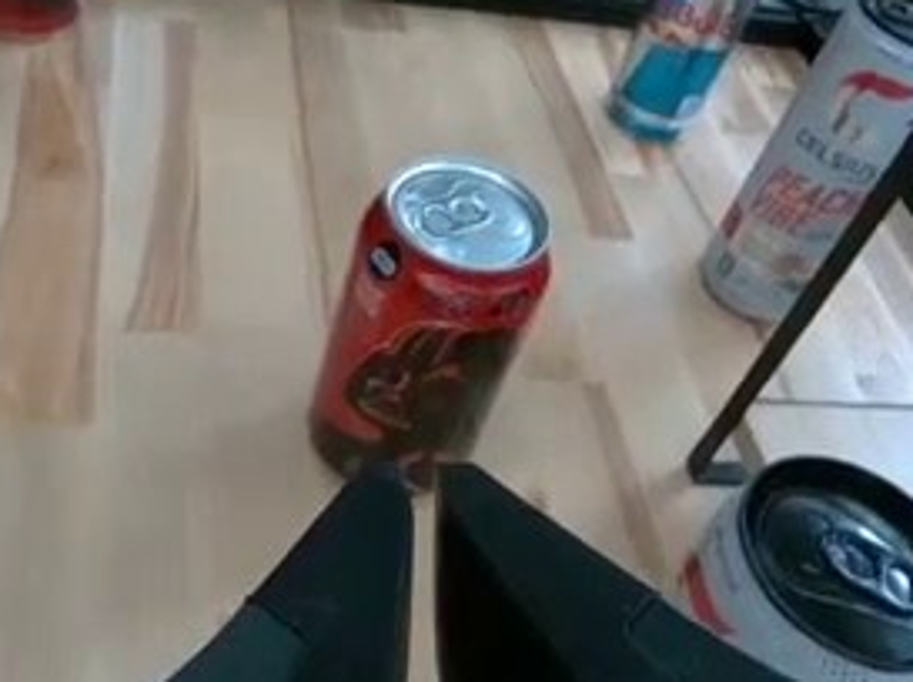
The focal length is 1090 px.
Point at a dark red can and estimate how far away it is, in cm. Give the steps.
Location: (426, 359)
Edge pixels: (341, 298), (515, 348)
Span in pixels = √((515 - 341)² + (348 - 298)²) = 181 px
Real span ≈ 5.9 cm
Distance from the camera = focal length × real span / span in pixels = 1090 × 5.9 / 181 = 35.5 cm
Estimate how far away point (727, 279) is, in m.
0.522
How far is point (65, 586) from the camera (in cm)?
36.8
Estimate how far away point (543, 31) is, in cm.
67.4
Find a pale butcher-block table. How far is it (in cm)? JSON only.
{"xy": [78, 342], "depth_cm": 44.0}
